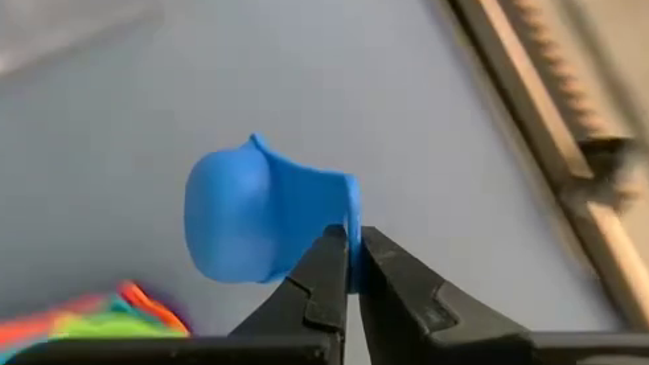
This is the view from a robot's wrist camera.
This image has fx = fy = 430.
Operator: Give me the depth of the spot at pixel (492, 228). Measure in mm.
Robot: 332mm
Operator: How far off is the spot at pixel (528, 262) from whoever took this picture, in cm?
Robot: 33.7cm
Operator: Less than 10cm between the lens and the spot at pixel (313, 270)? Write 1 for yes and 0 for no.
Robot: 1
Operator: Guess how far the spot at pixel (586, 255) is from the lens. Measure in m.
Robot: 0.349m
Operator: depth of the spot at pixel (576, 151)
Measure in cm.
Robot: 34.5cm
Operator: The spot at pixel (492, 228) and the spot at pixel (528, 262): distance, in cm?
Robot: 4.1cm
